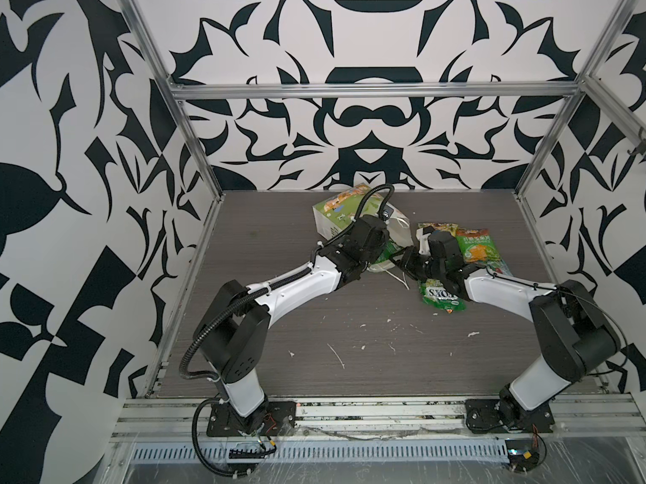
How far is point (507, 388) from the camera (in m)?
0.671
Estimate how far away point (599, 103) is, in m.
0.854
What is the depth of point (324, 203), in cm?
102.2
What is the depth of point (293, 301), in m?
0.547
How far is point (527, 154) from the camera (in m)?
1.155
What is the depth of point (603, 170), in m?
0.872
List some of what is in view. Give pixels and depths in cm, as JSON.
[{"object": "aluminium base rail", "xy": [603, 416], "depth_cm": 76.9}]
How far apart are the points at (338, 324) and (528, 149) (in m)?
0.890
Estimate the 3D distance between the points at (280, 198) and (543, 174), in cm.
97.9
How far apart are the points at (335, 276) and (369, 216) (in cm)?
16.9
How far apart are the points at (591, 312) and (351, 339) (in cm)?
57.0
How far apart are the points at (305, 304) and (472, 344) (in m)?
0.538
